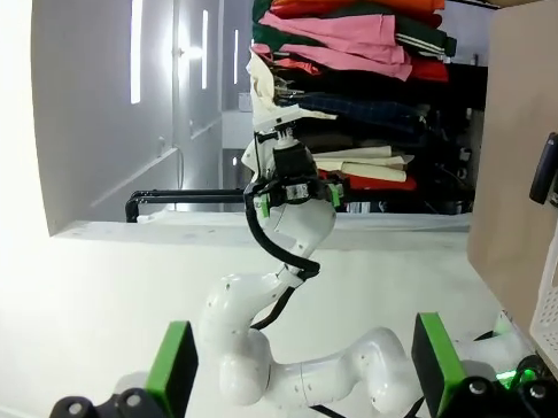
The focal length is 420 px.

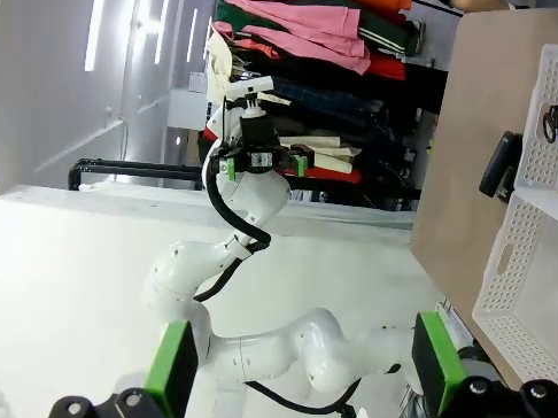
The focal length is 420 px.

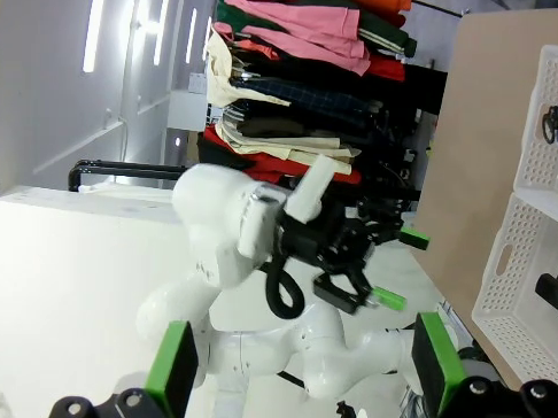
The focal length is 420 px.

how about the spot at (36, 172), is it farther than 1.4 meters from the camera Yes
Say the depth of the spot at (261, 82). ~1.79 meters
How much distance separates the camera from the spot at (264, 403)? ~2.20 meters
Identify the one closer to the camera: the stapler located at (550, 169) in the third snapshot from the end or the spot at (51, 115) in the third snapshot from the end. The stapler located at (550, 169) in the third snapshot from the end
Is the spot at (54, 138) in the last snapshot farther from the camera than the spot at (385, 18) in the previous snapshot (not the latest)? Yes
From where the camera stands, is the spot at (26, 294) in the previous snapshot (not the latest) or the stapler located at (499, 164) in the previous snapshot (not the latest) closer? The stapler located at (499, 164) in the previous snapshot (not the latest)
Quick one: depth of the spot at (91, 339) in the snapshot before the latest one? ~2.07 meters
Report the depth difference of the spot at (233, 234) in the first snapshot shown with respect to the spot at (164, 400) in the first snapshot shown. ~1.96 meters
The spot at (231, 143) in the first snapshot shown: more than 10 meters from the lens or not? No
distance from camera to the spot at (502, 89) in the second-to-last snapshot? ~0.65 meters
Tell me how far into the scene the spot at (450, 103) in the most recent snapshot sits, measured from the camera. ~0.84 meters
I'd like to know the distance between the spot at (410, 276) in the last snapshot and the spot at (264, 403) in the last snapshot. ~1.10 meters
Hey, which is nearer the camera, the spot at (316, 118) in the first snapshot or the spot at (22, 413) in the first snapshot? The spot at (316, 118) in the first snapshot
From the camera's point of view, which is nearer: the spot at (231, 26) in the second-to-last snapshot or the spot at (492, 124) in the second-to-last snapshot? The spot at (492, 124) in the second-to-last snapshot
